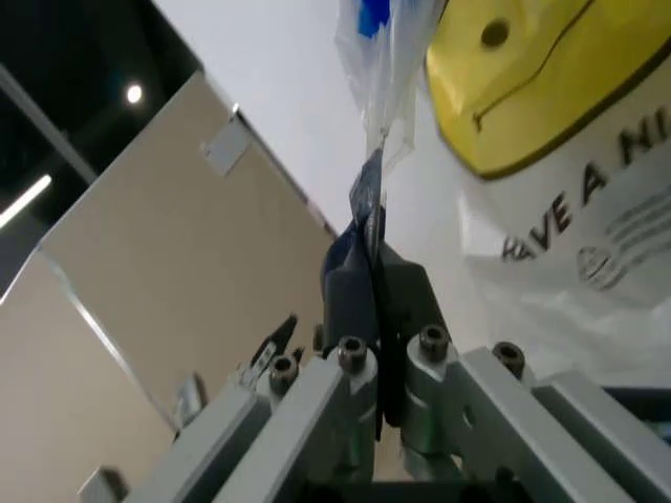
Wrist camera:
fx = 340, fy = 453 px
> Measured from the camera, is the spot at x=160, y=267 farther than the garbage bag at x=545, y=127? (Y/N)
Y
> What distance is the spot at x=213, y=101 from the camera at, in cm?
230.2 cm
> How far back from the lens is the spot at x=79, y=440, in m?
2.006 m
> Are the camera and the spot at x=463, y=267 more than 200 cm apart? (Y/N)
N
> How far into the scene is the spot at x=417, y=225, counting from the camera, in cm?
69.2 cm
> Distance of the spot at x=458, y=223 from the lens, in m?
0.596 m
